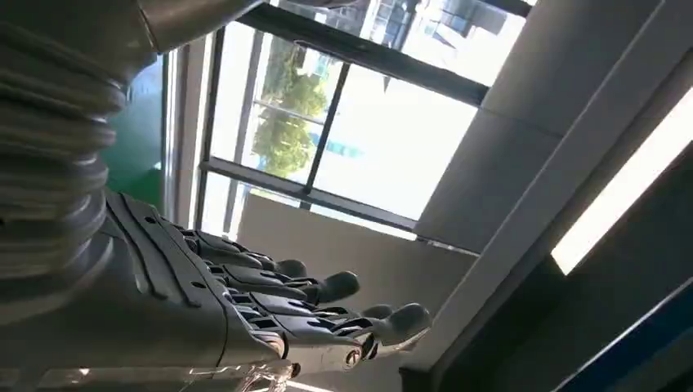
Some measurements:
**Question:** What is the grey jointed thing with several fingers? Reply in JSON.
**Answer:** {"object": "robotic hand"}

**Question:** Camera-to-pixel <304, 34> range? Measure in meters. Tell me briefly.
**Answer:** About 2.91 m.

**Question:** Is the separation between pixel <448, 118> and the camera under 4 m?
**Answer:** yes

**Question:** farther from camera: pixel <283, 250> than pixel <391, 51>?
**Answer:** yes

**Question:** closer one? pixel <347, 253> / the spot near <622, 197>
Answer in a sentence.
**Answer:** The spot near <622, 197> is closest.

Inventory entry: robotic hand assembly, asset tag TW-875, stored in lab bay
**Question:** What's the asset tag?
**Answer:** The asset tag is TW-875.

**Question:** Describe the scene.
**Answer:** A grey robotic hand with jointed fingers reaches in from the left, seen from a tilted, upward-looking angle. Behind it, bright daylight comes through dark-framed window panes, with green foliage visible outside. Pale wall panels and a glowing light strip are on the right.

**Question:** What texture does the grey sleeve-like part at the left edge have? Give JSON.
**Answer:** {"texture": "ribbed"}

